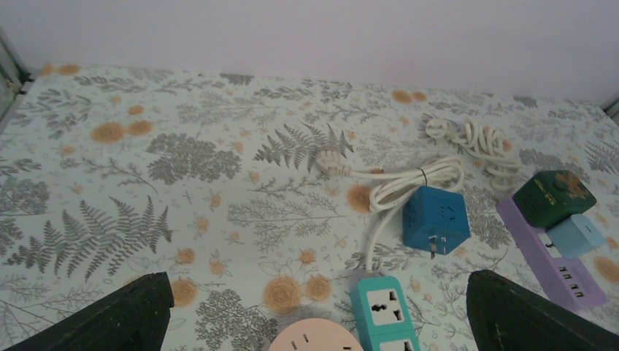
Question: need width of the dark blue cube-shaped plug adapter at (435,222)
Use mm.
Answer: Approximately 78 millimetres.

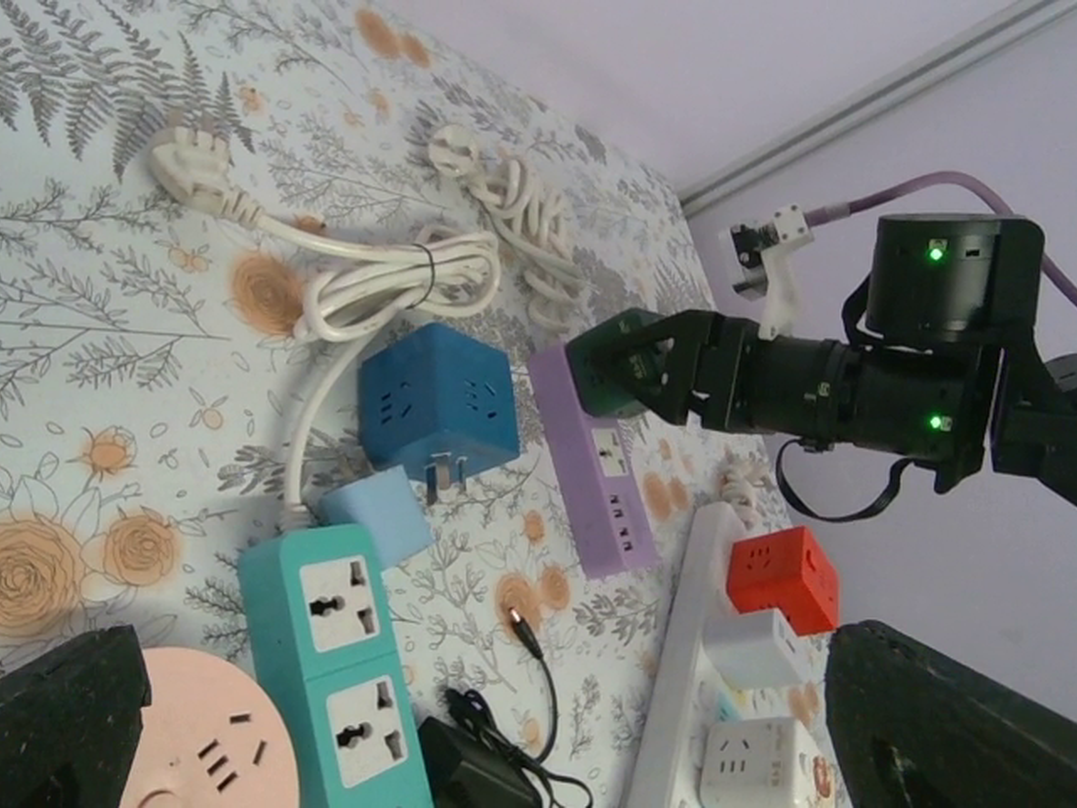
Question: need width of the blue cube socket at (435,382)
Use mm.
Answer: Approximately 78 millimetres.

